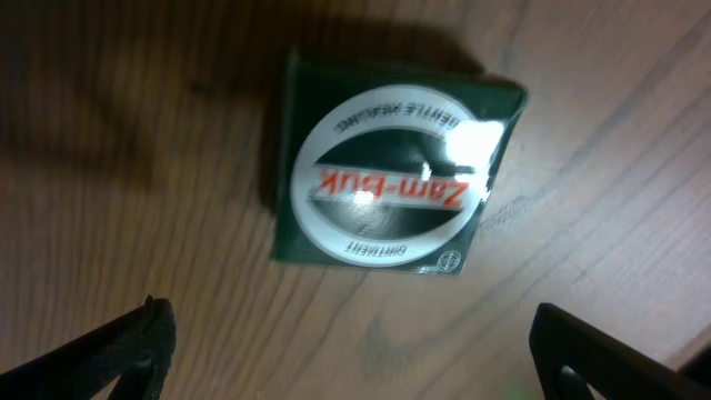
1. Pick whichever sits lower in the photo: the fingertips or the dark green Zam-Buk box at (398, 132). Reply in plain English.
The fingertips are lower in the photo.
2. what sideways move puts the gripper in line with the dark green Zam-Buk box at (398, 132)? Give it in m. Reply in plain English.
To line the gripper up with the dark green Zam-Buk box, it needs to move 0.012 metres right.
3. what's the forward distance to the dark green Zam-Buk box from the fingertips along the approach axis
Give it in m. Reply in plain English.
Along where the gripper points, the separation between its tips and the dark green Zam-Buk box is 0.020 metres.
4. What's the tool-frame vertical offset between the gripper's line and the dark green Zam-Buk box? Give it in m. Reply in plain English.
Measured in the wrist cam image, the dark green Zam-Buk box's vertical distance from the end effector's aim line is 0.048 metres up.
